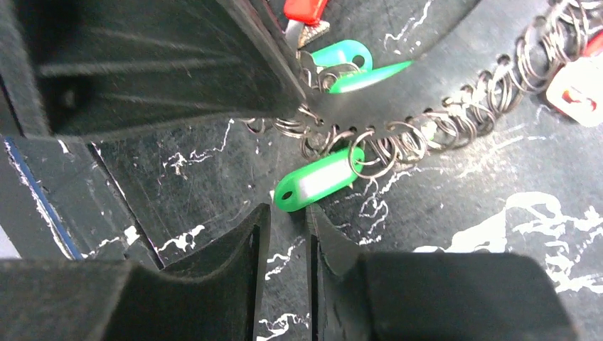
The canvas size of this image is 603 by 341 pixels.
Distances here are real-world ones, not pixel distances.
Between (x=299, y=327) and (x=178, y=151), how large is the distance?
128mm

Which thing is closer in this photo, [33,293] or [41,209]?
[33,293]

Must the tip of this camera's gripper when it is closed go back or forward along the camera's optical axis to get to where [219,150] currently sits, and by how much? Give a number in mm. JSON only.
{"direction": "forward", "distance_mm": 25}

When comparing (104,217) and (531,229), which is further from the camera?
(104,217)

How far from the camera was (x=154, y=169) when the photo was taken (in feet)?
0.624

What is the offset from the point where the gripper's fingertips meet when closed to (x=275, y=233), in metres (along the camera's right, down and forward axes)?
(-0.007, 0.016, 0.026)

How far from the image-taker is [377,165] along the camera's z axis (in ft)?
0.496

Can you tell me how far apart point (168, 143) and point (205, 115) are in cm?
9.5

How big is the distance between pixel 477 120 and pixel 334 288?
0.108 m

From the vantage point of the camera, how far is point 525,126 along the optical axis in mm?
130

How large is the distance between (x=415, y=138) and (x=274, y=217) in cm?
8.5

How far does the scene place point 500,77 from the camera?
122mm

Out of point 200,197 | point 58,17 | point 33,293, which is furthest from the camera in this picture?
point 200,197

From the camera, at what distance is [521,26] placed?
0.117m

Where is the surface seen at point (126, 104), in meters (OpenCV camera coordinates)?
(-0.051, -0.020, 0.090)

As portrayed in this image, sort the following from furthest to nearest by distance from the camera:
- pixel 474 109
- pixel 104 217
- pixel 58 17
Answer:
pixel 104 217, pixel 474 109, pixel 58 17

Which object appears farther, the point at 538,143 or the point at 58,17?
the point at 538,143

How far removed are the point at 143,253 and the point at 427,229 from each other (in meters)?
0.183

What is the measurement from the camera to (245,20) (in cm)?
7.8

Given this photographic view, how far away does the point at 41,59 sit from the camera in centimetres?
6.3

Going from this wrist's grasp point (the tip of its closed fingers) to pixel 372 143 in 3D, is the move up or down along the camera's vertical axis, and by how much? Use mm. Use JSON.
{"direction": "up", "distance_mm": 31}

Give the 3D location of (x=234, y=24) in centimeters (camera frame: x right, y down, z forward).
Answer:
(-1.7, -3.8, 7.9)

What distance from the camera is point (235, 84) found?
3.85 inches

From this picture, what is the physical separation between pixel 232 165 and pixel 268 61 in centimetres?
9.1

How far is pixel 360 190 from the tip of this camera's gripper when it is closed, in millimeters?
39

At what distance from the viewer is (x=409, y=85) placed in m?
0.129

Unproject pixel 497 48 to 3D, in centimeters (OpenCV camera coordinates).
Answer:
(7.6, -4.9, 11.9)
